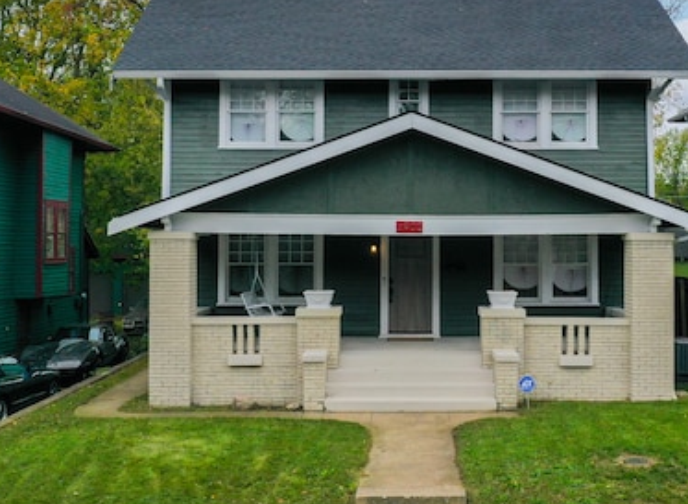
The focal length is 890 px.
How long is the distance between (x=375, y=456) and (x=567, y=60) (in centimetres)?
972

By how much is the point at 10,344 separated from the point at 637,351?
50.9 feet

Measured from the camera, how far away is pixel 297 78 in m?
17.7

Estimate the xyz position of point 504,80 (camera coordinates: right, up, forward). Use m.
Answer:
(3.24, 3.47, 17.61)

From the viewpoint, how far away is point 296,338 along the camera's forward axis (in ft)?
48.6

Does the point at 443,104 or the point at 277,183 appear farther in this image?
the point at 443,104

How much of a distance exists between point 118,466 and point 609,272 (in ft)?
34.2

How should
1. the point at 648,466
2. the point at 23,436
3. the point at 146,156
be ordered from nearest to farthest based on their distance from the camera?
the point at 648,466
the point at 23,436
the point at 146,156

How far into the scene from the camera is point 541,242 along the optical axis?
17.6 m

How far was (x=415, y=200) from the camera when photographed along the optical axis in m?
15.0

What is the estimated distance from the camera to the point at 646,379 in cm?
1450

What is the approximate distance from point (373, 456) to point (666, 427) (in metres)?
4.22

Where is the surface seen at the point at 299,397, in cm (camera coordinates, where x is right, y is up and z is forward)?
(-70, -234, 1464)

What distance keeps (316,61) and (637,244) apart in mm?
7418

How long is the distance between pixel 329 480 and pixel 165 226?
6.10m

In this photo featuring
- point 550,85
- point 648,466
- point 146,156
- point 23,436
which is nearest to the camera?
point 648,466

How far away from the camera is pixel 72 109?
3410 cm

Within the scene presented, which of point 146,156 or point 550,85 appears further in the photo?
point 146,156

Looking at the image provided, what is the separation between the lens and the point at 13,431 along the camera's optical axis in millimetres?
13638

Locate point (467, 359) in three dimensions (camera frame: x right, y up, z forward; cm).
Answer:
(216, -186, 1555)

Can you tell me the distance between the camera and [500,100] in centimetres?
1774

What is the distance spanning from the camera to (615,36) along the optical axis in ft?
60.5

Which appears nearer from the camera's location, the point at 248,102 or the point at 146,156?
the point at 248,102
